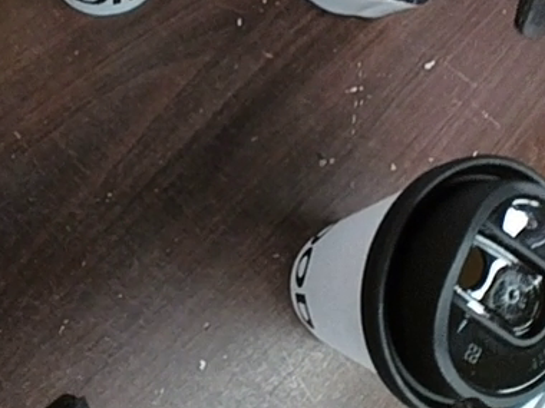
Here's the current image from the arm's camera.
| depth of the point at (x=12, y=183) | 209mm. |
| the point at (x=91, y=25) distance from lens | 229mm. |
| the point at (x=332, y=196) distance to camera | 257mm. |
